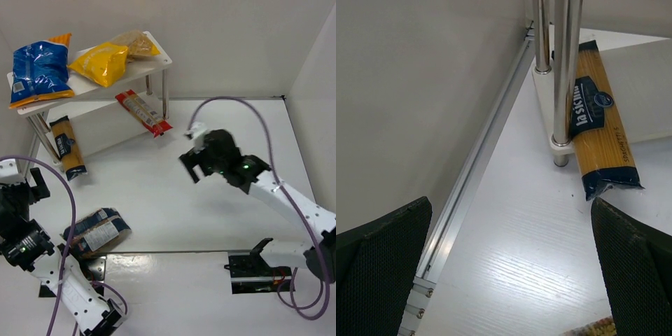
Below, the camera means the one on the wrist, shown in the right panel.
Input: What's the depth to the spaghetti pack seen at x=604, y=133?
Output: 15.0 inches
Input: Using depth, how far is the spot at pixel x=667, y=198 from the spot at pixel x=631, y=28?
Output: 16.4 inches
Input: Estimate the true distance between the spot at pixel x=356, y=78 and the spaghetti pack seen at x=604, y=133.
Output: 12.1 inches
